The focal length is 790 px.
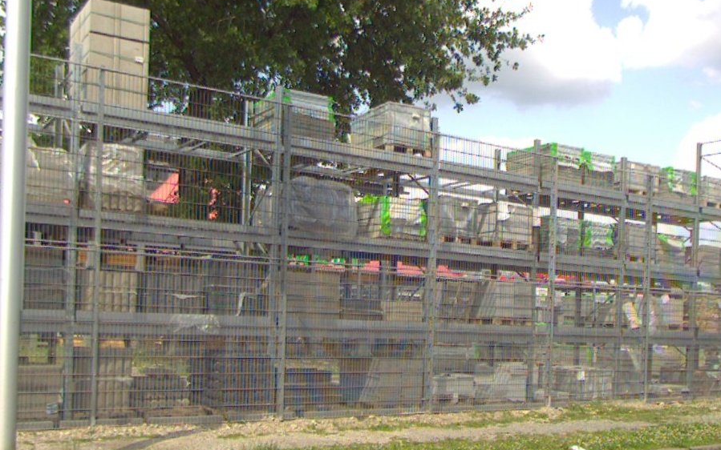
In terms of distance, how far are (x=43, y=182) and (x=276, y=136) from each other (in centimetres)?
332

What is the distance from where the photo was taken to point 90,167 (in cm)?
992

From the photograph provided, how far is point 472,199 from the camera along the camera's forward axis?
13.9 meters

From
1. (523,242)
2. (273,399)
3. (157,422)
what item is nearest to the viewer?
(157,422)

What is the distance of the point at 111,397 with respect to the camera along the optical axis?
9.95 m

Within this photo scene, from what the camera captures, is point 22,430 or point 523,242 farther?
point 523,242

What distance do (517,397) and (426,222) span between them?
3.48m

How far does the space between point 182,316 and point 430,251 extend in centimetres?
393

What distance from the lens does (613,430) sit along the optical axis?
34.4 ft

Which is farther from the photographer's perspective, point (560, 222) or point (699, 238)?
point (699, 238)

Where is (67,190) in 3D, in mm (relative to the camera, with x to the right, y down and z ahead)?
(-3622, -406, 9829)

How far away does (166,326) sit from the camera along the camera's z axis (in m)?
10.2

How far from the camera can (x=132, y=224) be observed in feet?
33.5

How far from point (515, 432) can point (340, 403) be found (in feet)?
10.1

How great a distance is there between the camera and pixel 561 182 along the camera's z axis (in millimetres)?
14225

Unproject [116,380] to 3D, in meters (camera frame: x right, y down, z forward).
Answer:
(-3.15, 1.94, 10.03)

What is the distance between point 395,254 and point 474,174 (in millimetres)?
1855

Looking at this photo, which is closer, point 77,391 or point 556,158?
point 77,391

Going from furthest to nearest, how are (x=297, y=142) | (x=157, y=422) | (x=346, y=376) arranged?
(x=346, y=376)
(x=297, y=142)
(x=157, y=422)

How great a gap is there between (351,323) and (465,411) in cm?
226

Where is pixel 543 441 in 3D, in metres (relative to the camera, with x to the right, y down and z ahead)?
(2.24, 2.56, 9.50)

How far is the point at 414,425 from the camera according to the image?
1042 cm

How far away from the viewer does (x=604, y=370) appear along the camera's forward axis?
14924mm
